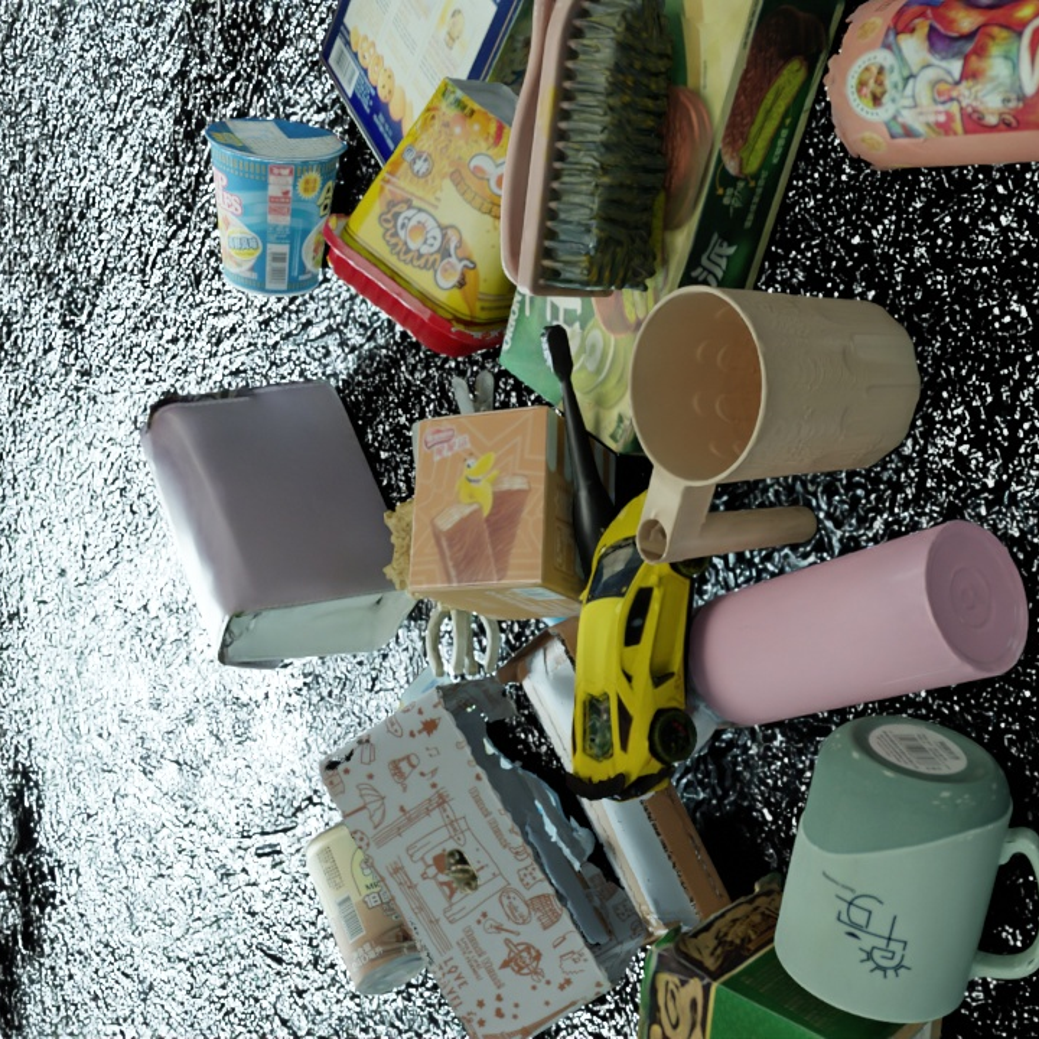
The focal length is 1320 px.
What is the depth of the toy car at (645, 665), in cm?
62.9
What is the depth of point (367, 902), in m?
0.938
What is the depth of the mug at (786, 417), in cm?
59.2
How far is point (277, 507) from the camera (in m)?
0.893
